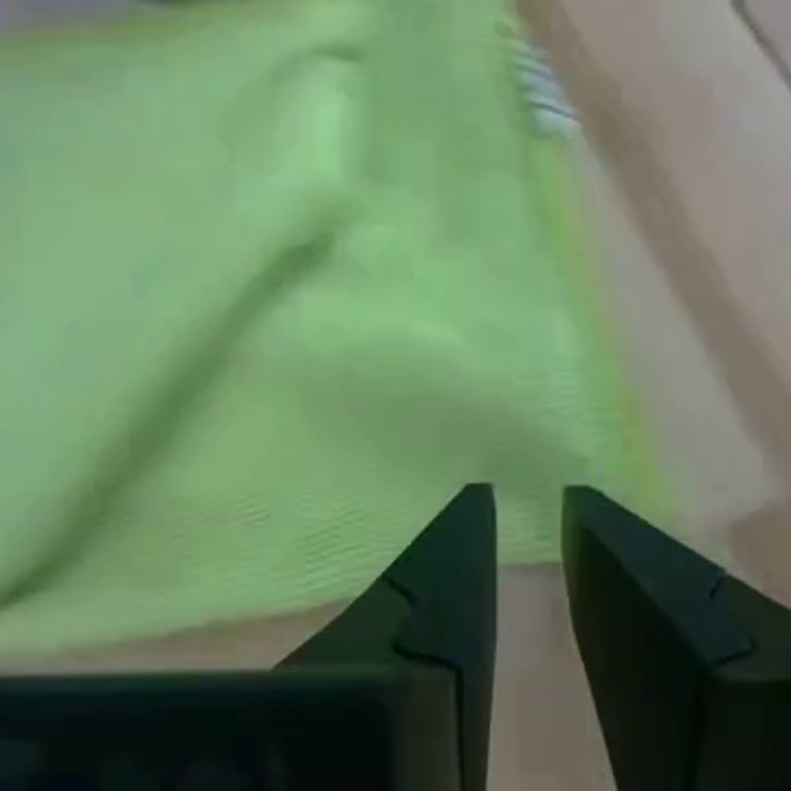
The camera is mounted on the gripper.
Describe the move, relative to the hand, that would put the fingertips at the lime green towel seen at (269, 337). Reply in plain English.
0.059 m to the left, 0.010 m up and 0.062 m forward, gripper frame.
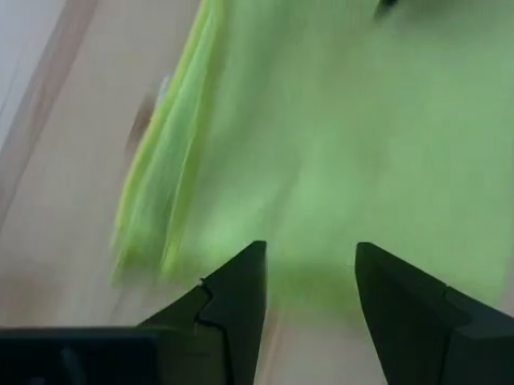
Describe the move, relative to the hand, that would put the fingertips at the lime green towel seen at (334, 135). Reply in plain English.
0.013 m to the right, 0.029 m up and 0.053 m forward, gripper frame.
